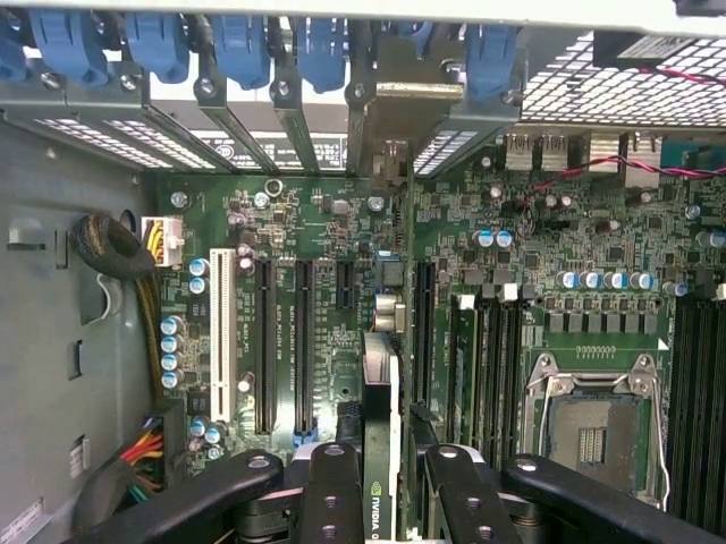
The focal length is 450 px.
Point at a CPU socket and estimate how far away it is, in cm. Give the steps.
Position in the image: (596, 431)
Endpoints: (524, 429), (662, 430)
Apparent span = √((662 - 524)² + (430 - 429)²) = 138 px
Real span ≈ 7.7 cm
Distance from the camera = focal length × real span / apparent span = 450 × 7.7 / 138 = 25.1 cm
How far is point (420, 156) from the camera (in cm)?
17.8
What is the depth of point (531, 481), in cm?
9.0
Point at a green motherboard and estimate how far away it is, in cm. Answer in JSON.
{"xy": [285, 227], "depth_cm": 22.9}
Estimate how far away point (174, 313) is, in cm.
22.8
